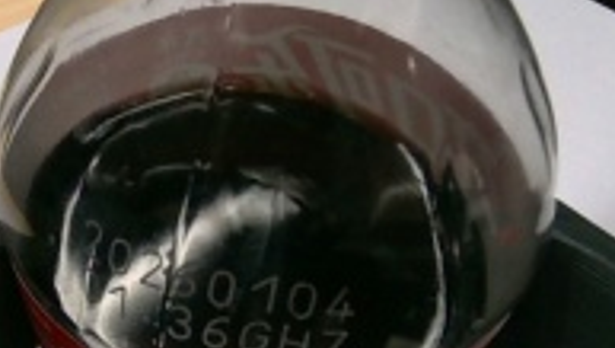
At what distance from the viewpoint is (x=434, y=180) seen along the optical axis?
0.073 meters

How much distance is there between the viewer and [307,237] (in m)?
0.068

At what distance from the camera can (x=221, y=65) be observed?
0.223ft

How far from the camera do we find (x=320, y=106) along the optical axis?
6.9cm

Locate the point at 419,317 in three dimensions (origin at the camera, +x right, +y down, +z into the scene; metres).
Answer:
(0.011, 0.015, 0.072)

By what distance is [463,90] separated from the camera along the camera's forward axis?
7.4cm

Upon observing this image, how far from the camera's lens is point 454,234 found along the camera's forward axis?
0.074 m

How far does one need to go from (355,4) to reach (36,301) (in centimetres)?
4.6

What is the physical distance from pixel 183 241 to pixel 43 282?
0.058ft

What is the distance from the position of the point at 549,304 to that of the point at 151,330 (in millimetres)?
55

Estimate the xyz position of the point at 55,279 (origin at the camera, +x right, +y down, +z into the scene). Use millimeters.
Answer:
(-27, 11, 71)

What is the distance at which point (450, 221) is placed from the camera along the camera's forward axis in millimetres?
74

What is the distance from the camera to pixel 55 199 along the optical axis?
2.81 inches

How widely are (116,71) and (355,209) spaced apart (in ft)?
0.092

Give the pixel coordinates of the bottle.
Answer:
(275, 234)
